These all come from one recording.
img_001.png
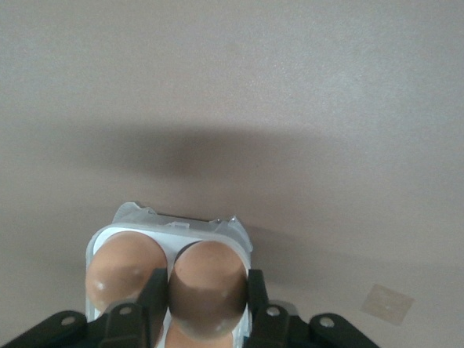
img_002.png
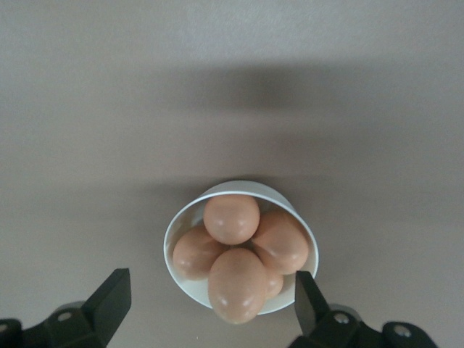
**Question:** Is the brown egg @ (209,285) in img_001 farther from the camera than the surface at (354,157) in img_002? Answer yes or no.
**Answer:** no

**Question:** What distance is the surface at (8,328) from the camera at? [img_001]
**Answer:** 237mm

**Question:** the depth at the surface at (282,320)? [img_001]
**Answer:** 111mm

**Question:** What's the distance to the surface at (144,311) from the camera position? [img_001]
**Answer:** 120mm

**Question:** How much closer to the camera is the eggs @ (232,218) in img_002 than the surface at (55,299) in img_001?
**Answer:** 33mm

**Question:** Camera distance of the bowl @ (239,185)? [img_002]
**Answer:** 220mm

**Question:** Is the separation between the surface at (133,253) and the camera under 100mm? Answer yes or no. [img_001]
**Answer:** no

